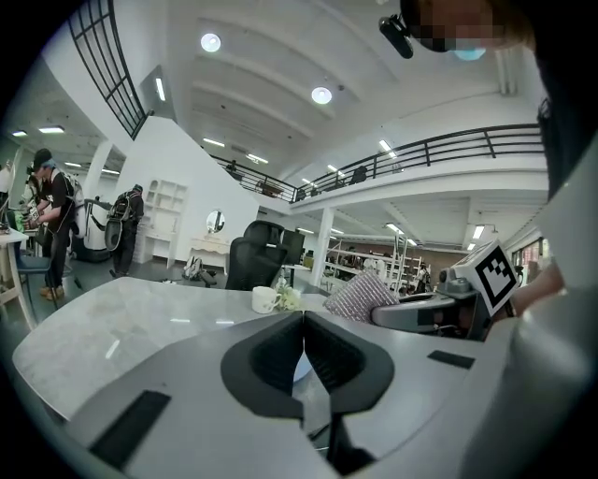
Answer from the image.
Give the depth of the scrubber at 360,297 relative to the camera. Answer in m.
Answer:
Close to 0.17 metres.
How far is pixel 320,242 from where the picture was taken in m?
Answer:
It's roughly 4.06 metres from the lens.
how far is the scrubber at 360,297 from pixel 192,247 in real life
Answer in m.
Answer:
Around 3.65 metres.
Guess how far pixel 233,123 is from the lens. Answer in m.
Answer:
About 3.89 metres from the camera.
